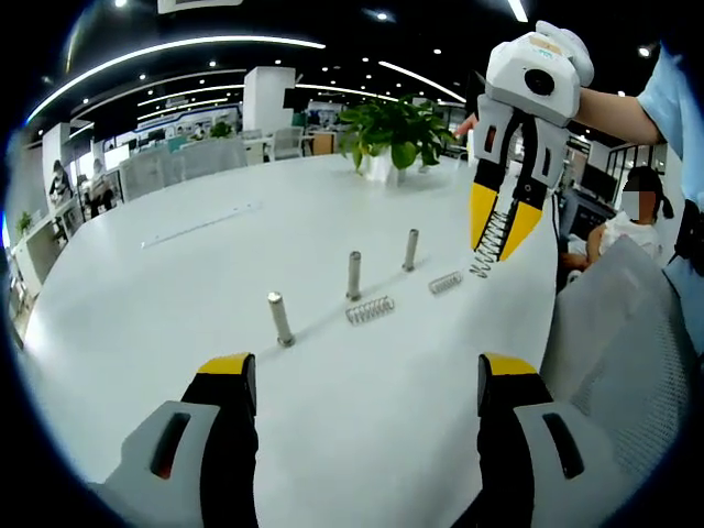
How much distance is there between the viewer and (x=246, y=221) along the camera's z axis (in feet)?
1.372

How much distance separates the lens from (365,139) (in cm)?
64.5

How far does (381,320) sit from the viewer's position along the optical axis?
23.3 centimetres

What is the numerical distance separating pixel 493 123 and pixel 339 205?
402 mm

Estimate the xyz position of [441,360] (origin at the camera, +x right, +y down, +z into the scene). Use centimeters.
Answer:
(7.4, 9.6, 19.2)

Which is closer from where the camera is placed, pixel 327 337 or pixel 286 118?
pixel 327 337

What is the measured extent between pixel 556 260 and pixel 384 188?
0.497 meters

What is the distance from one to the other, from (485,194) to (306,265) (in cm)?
23.6

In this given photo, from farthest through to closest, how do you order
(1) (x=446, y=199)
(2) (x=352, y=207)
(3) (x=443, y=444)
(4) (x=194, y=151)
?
1. (4) (x=194, y=151)
2. (1) (x=446, y=199)
3. (2) (x=352, y=207)
4. (3) (x=443, y=444)

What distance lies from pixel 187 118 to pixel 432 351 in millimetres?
6747

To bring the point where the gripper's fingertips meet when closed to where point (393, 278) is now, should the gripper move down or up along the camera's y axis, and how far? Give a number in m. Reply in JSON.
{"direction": "up", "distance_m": 0.030}

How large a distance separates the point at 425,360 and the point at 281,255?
0.238 metres

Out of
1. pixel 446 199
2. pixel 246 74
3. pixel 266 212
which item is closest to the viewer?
pixel 266 212

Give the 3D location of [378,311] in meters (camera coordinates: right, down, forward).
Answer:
(0.019, 0.059, 0.244)

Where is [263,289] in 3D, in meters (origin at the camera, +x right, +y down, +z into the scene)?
(-0.117, 0.040, 0.260)

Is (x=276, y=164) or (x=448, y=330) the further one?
(x=276, y=164)

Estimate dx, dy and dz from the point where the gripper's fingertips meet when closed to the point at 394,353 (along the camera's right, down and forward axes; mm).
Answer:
(27, 30, 83)

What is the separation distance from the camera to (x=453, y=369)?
0.599 ft

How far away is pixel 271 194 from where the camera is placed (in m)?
0.572

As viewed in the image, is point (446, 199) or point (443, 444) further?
point (446, 199)

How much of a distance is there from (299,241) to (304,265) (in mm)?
69

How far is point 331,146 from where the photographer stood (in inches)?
168.89

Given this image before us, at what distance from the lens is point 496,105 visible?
0.134 meters

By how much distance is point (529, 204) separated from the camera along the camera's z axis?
13.5cm

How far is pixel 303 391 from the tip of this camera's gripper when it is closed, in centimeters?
8.3

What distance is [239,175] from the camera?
2.579 feet

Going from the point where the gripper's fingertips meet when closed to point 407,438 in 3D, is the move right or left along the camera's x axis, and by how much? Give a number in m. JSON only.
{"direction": "right", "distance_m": 0.030}
